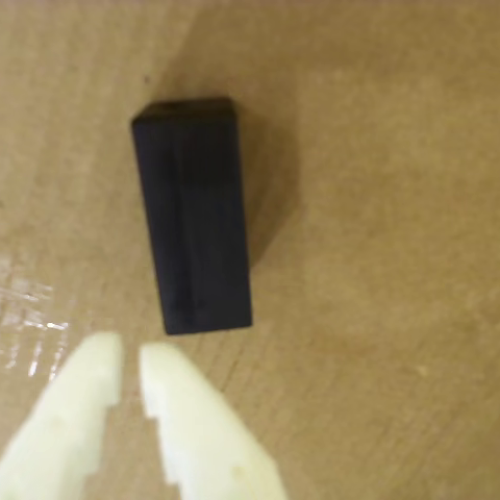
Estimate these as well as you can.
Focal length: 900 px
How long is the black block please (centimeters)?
3.3cm.
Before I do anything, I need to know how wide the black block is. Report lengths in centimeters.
1.3cm.
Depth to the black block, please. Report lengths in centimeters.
11.9cm.
